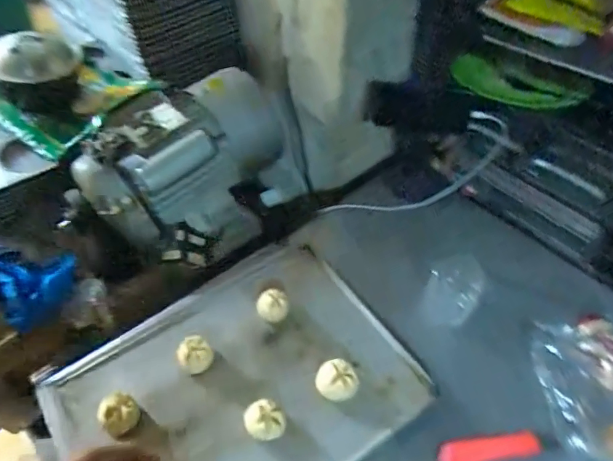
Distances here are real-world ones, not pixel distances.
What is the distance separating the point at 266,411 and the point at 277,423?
0.073 feet

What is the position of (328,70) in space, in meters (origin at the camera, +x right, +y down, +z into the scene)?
(0.056, -0.396, 1.102)

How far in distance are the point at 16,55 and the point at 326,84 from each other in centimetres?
68.6

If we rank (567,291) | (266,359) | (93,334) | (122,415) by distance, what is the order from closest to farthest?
(122,415) < (266,359) < (93,334) < (567,291)

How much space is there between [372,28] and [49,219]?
28.12 inches

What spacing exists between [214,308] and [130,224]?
0.21 meters

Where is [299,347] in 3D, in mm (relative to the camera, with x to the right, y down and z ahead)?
(-11, 179, 681)

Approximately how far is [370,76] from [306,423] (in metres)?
0.69

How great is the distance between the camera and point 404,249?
94.7 centimetres

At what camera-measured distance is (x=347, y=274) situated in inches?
37.88

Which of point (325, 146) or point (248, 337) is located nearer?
point (248, 337)

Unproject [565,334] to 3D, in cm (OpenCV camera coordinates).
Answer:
(39.7, 15.9, 68.2)

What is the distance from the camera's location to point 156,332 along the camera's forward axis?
69.0 centimetres

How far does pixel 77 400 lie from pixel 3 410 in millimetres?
316

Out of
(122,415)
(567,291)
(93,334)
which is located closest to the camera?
(122,415)

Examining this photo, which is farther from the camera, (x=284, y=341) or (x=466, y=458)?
(x=284, y=341)

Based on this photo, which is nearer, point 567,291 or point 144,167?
point 144,167

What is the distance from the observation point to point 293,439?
607 millimetres

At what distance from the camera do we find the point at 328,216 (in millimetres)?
894

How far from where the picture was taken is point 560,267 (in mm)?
881

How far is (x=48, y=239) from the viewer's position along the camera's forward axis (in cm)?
79.8

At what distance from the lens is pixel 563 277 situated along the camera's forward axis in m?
0.88

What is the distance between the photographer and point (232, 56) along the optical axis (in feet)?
3.31
